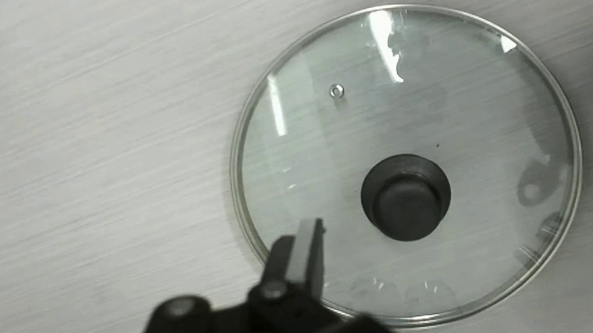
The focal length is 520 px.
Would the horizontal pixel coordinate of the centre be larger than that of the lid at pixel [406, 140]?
no
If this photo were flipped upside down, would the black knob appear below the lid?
no
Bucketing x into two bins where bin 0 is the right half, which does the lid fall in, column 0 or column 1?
column 0
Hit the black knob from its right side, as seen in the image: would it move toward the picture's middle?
yes
